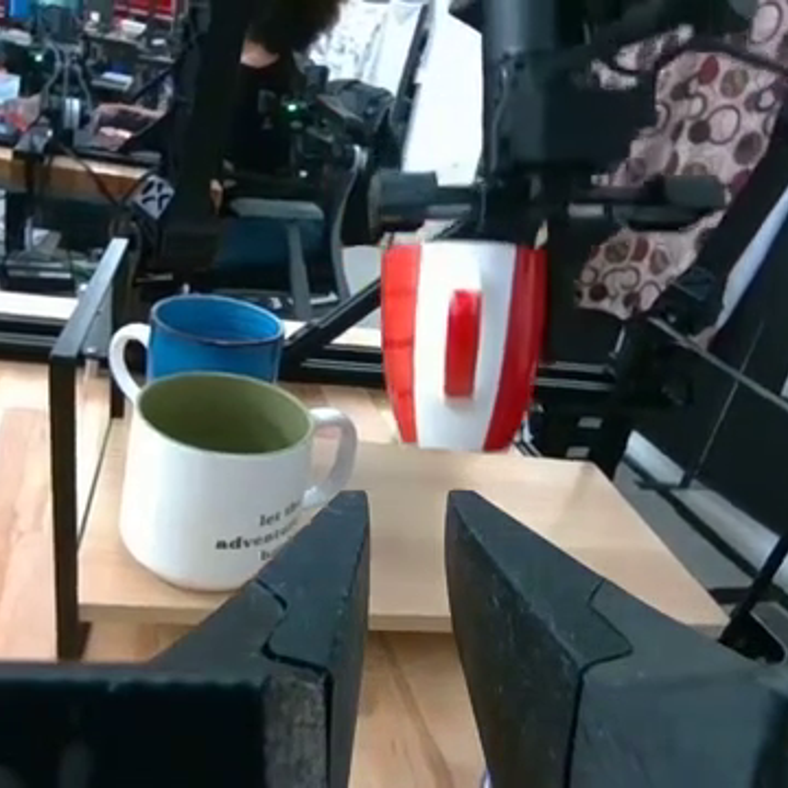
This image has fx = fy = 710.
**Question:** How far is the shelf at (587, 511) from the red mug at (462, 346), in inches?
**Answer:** around 10.3 in

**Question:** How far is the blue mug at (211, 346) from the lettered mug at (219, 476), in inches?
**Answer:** around 4.2 in

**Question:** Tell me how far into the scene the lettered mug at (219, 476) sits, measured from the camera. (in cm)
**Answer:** around 34.5 cm

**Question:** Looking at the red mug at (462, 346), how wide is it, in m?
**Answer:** around 0.081 m

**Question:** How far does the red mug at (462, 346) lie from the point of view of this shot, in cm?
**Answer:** around 34.9 cm

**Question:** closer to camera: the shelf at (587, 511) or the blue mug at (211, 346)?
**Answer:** the blue mug

